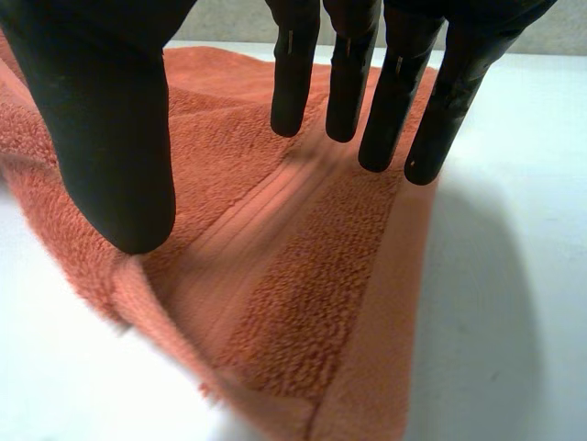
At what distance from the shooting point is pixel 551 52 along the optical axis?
0.520 m

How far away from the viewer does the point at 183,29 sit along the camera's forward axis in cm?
77.5

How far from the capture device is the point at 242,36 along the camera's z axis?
720 millimetres

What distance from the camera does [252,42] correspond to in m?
0.717

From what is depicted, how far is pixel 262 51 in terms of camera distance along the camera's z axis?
24.73 inches

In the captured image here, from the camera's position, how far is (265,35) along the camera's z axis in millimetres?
700

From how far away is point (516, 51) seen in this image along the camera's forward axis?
21.00 inches

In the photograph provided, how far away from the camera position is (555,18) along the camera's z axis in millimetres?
505
